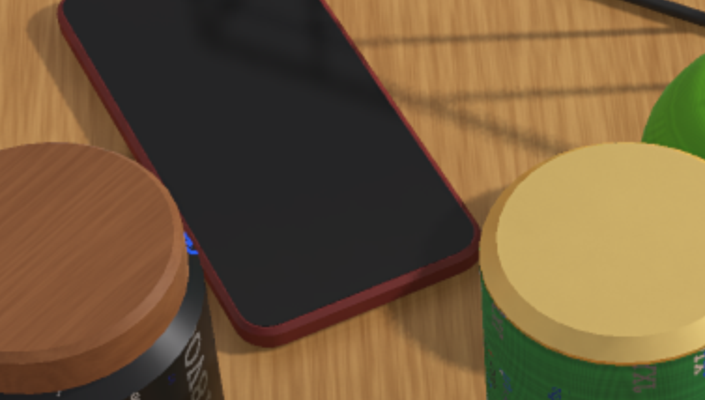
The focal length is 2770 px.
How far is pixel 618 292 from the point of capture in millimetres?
610

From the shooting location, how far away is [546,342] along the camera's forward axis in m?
0.606

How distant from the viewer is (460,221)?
77.9 cm

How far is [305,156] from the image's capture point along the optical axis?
80.0 centimetres

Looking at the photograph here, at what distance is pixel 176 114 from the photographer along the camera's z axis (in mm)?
815

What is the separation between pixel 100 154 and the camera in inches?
26.42

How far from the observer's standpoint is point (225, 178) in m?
0.796
